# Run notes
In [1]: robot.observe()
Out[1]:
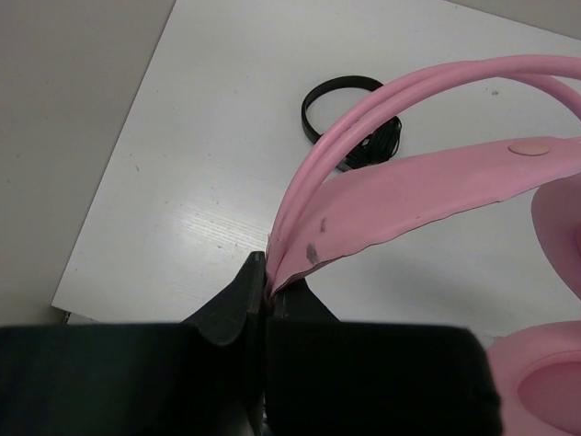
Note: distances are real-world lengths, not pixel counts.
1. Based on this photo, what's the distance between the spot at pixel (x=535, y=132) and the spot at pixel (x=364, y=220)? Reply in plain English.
I get 64.3cm.
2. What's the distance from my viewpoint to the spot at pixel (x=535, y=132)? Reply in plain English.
Roughly 60.2cm.
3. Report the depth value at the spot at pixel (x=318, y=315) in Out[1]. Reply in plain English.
It's 8.3cm away.
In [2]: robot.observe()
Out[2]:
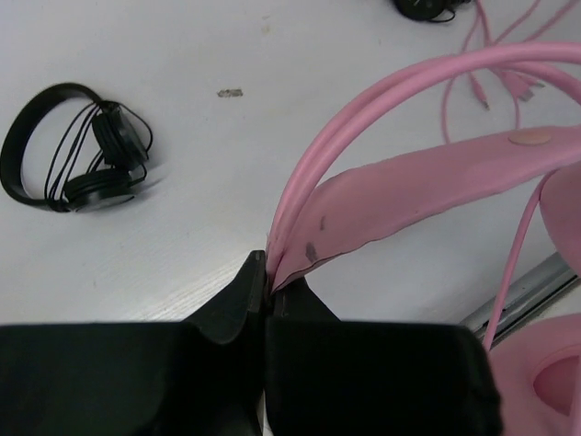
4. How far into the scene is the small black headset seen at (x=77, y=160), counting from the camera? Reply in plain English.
Roughly 42.8cm from the viewpoint.
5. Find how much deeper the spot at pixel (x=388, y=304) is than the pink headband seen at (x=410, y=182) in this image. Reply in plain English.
It's 30.4cm deeper.
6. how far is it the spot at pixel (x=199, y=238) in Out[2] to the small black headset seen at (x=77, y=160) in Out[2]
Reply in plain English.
Estimated: 17.3cm.
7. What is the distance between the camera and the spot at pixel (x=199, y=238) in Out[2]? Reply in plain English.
Maybe 42.3cm.
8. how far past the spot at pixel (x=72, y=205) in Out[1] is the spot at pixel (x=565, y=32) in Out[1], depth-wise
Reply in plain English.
It's 10.4cm deeper.
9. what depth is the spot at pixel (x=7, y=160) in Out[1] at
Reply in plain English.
Roughly 39.8cm.
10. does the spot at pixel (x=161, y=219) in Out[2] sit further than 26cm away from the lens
Yes.
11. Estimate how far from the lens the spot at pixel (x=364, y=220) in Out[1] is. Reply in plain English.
The depth is 11.0cm.
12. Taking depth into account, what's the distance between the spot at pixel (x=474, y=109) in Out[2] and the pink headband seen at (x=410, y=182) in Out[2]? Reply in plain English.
Looks like 41.8cm.
